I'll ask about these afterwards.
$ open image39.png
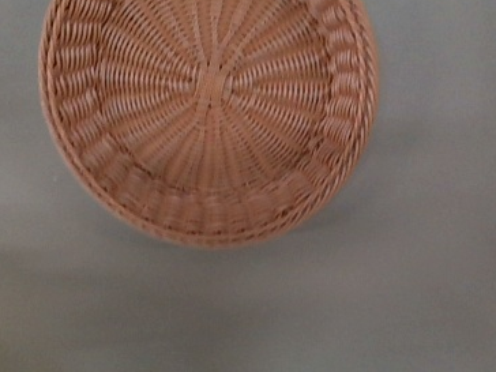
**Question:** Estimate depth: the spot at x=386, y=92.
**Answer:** I'd say 0.509 m.

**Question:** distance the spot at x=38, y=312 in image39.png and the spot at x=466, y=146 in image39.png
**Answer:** roughly 0.494 m

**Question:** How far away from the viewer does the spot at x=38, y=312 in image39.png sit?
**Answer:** Somewhere near 0.594 m.

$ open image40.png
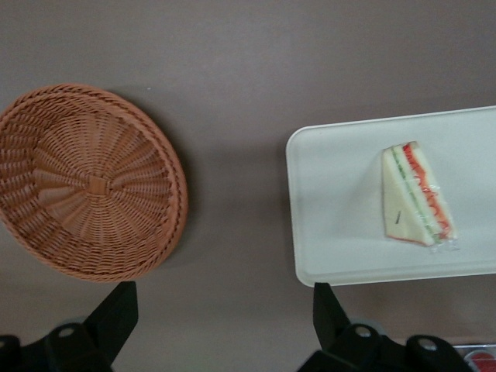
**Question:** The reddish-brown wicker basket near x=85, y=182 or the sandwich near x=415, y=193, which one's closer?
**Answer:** The sandwich.

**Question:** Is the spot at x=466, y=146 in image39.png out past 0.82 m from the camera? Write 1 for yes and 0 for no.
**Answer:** 0

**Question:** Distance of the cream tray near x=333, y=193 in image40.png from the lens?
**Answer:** I'd estimate 0.458 m.

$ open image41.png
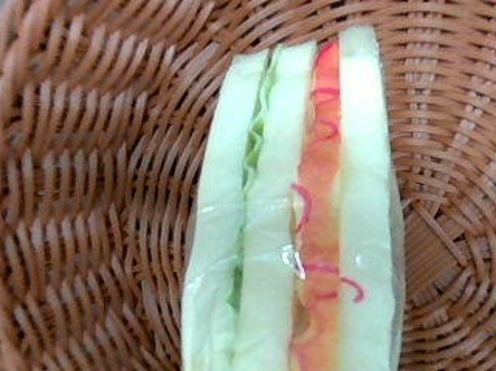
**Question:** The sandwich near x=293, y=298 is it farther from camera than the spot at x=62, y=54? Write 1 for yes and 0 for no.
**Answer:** 0

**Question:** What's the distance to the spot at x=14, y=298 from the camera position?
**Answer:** 0.213 m.

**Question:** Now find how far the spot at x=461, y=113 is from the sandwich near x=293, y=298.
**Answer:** 0.109 m

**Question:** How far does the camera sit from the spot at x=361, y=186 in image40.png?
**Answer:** Depth: 0.452 m.

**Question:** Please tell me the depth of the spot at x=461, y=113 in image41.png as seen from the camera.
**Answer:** Around 0.205 m.

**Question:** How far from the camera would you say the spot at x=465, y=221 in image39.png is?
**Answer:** Estimated at 0.543 m.

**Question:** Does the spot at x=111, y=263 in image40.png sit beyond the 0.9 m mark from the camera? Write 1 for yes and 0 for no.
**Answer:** 0

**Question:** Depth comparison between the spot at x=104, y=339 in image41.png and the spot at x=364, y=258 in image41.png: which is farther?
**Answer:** That's the spot at x=104, y=339 in image41.png.

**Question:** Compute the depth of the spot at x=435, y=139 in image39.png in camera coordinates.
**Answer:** It's roughly 0.520 m from the lens.

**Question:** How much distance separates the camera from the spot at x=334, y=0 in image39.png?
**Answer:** Maybe 0.443 m.

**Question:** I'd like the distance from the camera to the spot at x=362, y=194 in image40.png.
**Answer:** 0.456 m from the camera.

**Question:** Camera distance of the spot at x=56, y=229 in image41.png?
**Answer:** Close to 0.221 m.

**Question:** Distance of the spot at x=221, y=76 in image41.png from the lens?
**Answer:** Somewhere near 0.223 m.

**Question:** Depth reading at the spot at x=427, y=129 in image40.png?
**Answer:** That's 0.422 m.

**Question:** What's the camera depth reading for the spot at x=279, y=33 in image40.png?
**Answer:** It's roughly 0.397 m from the lens.

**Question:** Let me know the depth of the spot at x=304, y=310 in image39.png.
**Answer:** Maybe 0.580 m.

